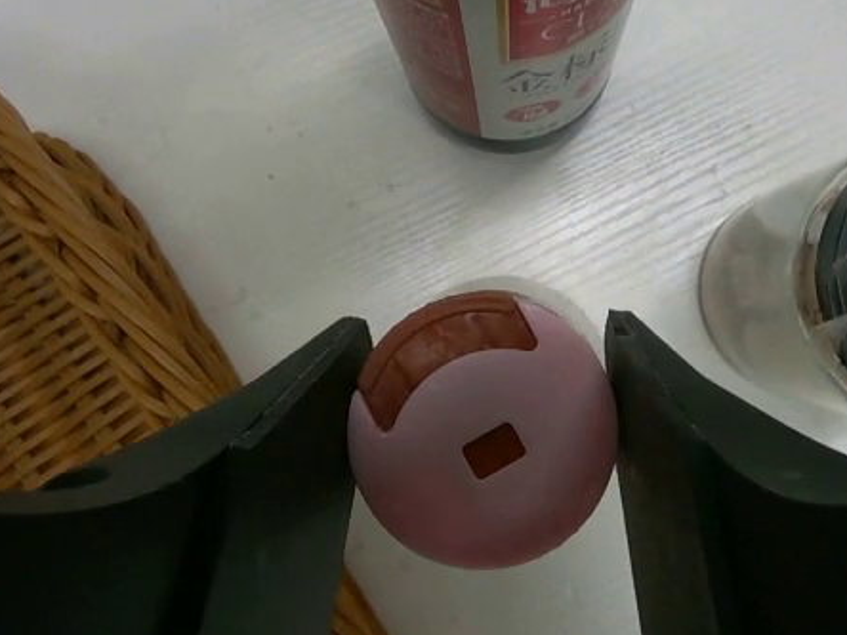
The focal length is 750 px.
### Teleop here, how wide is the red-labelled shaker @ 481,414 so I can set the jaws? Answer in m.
Around 0.042 metres across.

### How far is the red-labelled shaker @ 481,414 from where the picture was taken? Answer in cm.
11.6 centimetres or so.

